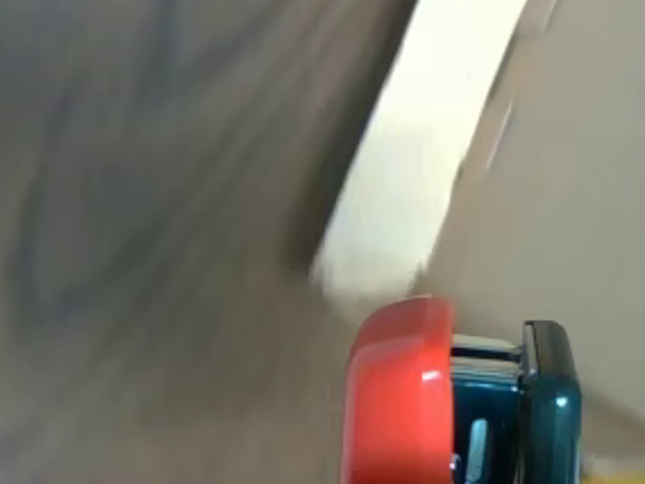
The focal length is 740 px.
Of the two, the surface at [80, 396] and the surface at [471, 87], the one nearest the camera is the surface at [471, 87].
Comparing how far the surface at [176, 12] and the surface at [618, 337] are from the camera, the farther is the surface at [176, 12].
The depth of the surface at [337, 285] is 26.5 cm.
The distance separating the surface at [176, 12] and the surface at [618, 337] is roughly 23.9 cm.
The picture puts the surface at [82, 219] at a depth of 33.5 cm.
